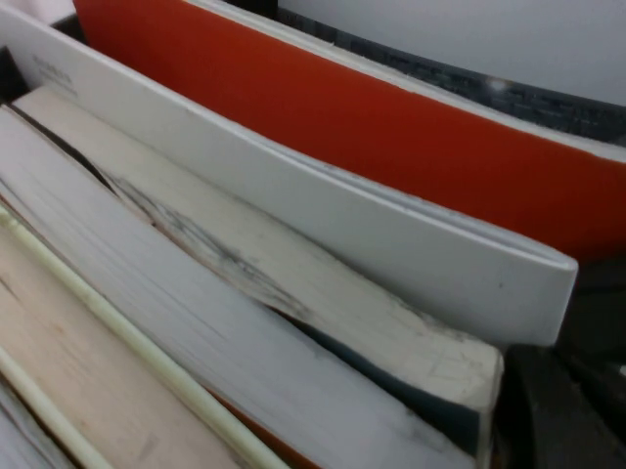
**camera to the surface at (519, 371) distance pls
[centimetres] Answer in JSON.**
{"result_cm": 10}

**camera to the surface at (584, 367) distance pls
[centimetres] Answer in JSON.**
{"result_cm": 10}

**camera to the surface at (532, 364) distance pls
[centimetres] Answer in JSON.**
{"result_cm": 10}

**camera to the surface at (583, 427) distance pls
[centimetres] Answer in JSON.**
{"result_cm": 8}

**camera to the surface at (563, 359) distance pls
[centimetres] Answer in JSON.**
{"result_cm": 11}

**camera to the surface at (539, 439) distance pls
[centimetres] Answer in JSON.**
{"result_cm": 8}

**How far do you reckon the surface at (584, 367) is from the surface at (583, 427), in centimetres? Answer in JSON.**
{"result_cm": 2}

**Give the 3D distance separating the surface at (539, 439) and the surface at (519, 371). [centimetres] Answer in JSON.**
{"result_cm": 2}

